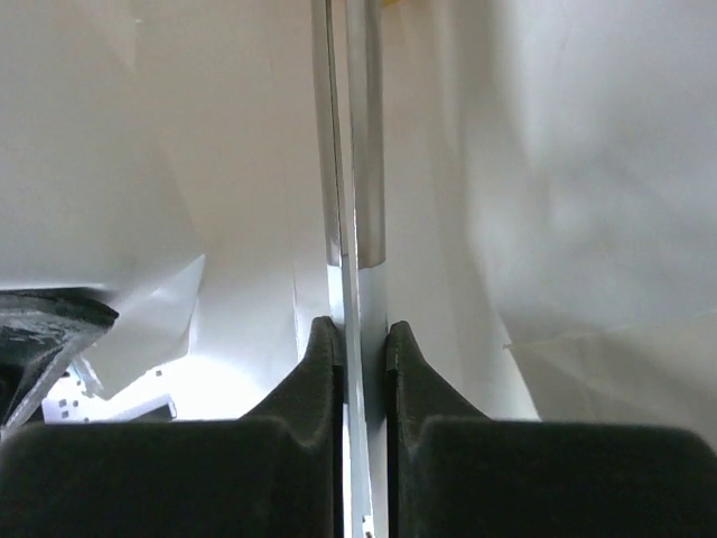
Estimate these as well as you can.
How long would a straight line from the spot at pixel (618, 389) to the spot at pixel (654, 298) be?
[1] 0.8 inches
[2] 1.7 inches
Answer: 2
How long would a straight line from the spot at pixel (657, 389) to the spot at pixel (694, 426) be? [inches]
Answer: 0.5 inches
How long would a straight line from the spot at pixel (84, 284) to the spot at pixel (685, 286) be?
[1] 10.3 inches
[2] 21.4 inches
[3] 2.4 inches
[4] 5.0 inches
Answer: 4
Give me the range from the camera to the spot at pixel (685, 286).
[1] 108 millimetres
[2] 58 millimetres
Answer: 1
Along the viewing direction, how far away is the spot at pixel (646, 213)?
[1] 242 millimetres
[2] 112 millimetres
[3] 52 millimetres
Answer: 2
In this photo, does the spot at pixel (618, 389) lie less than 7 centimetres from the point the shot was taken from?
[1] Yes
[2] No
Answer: 2
